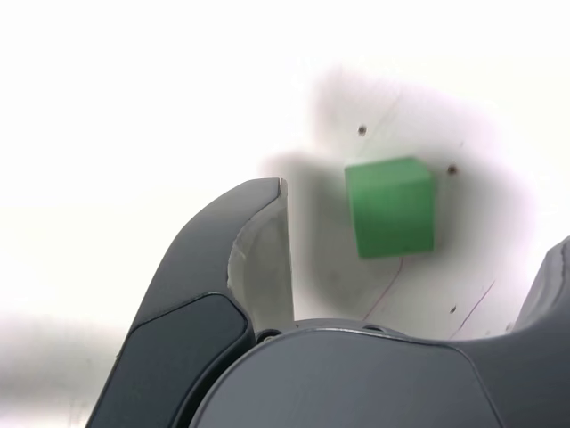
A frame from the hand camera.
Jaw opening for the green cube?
1.7 inches
